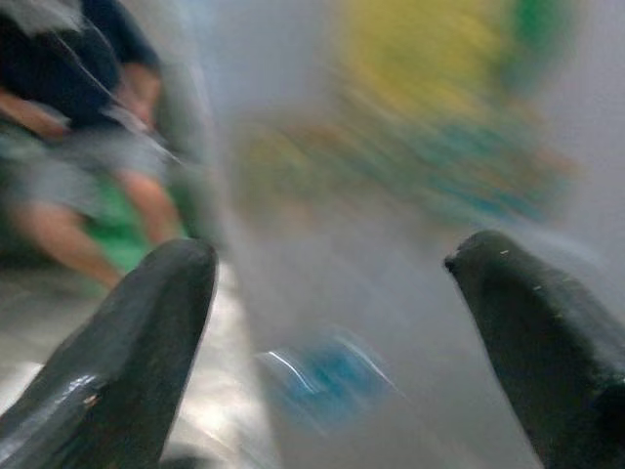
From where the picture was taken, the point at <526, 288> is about 7.4 cm away.
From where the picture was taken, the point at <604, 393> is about 5.9 cm away.
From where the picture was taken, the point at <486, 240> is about 9.5 cm away.
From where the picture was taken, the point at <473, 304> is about 9.7 cm away.
